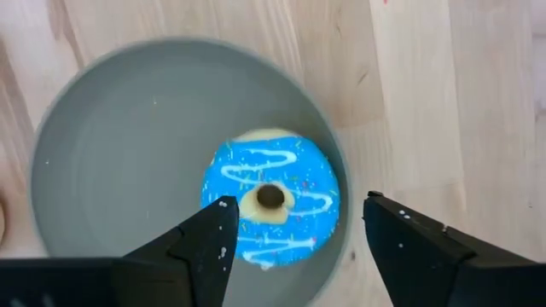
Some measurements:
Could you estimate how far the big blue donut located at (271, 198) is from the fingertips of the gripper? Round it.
6 centimeters.
